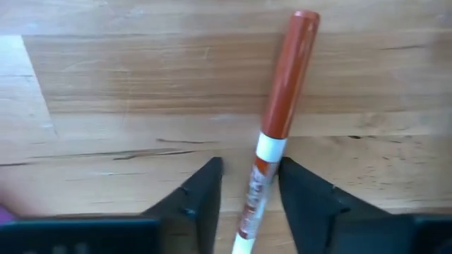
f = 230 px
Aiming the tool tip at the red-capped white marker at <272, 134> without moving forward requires 0.6 centimeters to the right and 2.2 centimeters up.
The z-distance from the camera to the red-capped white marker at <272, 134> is 8.8 centimeters.
